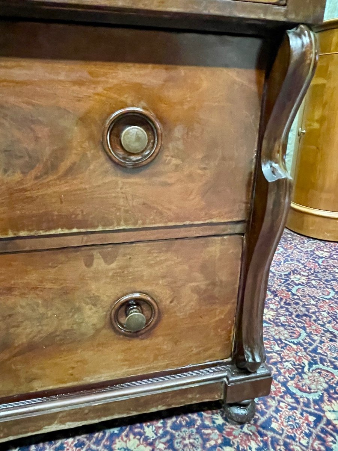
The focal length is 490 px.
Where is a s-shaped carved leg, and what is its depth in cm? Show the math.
Location: (272, 189)
Endpoints: (242, 365), (302, 24)
Size in pixels = sqrt((302 - 242)**2 + (365 - 24)**2) = 346 px
True size ~ 54.2 cm
Distance = focal length * true size / size in pixels = 490 * 54.2 / 346 = 76.8 cm
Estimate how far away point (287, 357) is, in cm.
113.7
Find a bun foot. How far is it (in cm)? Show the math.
Location: (240, 412)
Endpoints: (225, 415), (255, 407)
Size in pixels = sqrt((255 - 225)**2 + (415 - 407)**2) = 31 px
True size ~ 5.9 cm
Distance = focal length * true size / size in pixels = 490 * 5.9 / 31 = 93.3 cm
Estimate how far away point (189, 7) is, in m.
0.650
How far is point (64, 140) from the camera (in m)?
0.714
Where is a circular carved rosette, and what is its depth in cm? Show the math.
Location: (132, 137)
Endpoints: (125, 108), (138, 167)
Size in pixels = sqrt((138 - 125)**2 + (167 - 108)**2) = 60 px
True size ~ 8.8 cm
Distance = focal length * true size / size in pixels = 490 * 8.8 / 60 = 71.9 cm
